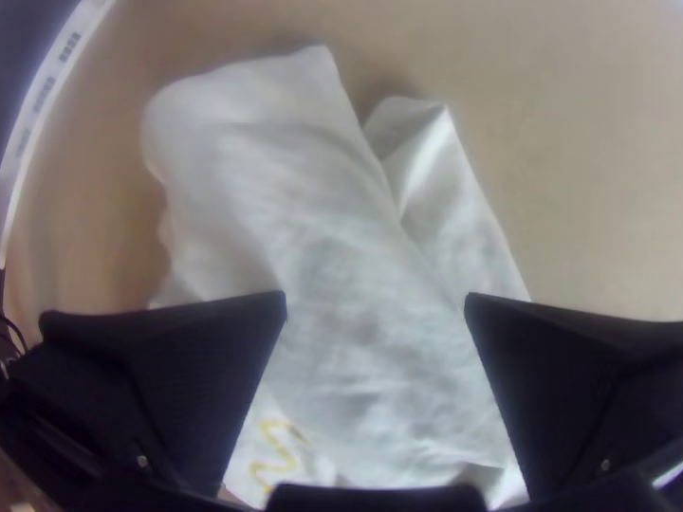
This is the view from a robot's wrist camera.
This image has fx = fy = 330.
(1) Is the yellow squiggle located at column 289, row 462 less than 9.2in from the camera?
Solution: Yes.
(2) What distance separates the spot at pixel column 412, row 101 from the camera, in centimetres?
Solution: Around 14.7cm.
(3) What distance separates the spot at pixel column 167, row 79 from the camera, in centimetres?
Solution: Around 20.6cm.
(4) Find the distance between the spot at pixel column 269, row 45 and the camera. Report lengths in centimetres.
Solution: Around 17.8cm.
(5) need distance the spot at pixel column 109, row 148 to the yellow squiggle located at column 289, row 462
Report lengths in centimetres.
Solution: Around 27.7cm.
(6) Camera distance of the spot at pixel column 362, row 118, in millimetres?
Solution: Around 156mm.
